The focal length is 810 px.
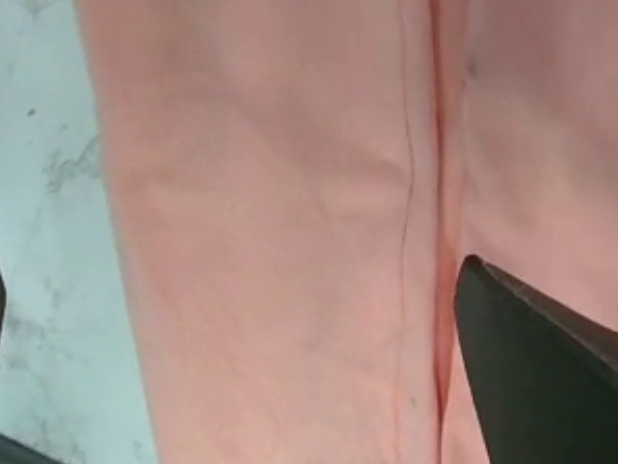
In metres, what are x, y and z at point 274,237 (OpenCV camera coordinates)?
(-0.010, 0.001, 0.237)

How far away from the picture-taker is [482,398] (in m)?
0.141

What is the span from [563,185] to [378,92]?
48mm

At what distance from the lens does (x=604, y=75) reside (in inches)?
6.70

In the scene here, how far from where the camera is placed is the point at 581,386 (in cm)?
10.1

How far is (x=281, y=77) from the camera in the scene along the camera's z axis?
0.210m

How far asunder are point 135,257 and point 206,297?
30 millimetres

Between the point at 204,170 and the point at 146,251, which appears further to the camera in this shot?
the point at 146,251

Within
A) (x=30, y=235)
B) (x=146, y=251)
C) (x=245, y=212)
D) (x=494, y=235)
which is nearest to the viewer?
(x=494, y=235)

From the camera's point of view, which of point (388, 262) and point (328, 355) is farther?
point (328, 355)

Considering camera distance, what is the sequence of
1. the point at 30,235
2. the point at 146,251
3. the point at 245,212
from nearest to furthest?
the point at 245,212, the point at 146,251, the point at 30,235

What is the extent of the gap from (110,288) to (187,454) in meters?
0.070

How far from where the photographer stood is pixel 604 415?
0.096m

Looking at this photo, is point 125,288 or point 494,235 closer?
point 494,235

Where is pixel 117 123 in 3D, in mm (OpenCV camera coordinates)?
(-60, -34, 249)

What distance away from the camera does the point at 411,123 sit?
0.648 ft

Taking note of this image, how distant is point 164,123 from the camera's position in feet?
0.782

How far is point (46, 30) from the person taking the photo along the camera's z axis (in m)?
0.246

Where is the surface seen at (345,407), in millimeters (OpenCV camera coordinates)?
(10, 53, 253)

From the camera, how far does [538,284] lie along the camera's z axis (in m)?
0.200

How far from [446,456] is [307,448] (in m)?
0.050

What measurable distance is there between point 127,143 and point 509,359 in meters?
0.158

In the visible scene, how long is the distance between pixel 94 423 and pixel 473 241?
19.7 cm
